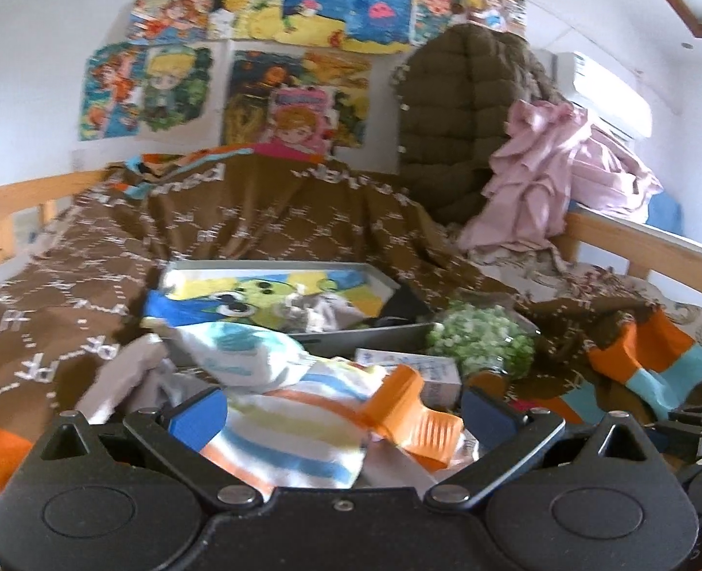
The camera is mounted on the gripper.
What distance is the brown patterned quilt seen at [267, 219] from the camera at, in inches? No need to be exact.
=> Approx. 29 inches.
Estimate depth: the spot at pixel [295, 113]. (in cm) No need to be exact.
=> Approx. 120 centimeters.
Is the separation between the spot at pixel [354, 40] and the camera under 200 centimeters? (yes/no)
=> Yes.
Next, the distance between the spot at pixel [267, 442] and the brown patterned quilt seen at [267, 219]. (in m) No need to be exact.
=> Approx. 0.59 meters.
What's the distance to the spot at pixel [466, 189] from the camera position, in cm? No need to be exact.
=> Approx. 93 centimeters.
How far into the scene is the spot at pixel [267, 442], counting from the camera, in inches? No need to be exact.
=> Approx. 8 inches.
